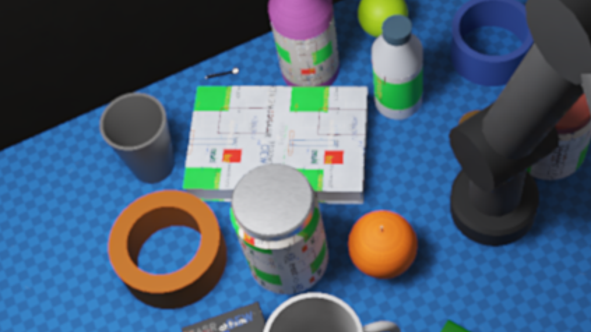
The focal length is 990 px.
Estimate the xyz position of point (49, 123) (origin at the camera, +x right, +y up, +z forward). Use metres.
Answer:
(-0.385, 0.067, 1.570)

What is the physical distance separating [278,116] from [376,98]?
0.359ft

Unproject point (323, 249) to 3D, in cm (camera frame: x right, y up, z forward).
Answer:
(2.8, -8.2, 97.6)

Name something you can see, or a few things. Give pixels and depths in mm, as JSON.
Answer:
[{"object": "bottle", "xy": [303, 28], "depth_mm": 1019}]

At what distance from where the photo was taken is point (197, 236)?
3.449 ft

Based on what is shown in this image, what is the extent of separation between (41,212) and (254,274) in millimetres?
260

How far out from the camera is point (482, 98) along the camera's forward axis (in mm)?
1096

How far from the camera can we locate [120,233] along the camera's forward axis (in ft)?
3.307

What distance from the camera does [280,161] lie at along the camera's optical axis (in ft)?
3.452

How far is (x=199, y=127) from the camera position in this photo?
108.3 centimetres

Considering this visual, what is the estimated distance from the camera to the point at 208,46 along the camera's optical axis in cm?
159.0

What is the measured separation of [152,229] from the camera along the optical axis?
105.0cm

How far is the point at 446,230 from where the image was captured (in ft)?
3.358

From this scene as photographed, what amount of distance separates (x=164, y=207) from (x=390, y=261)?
240 mm
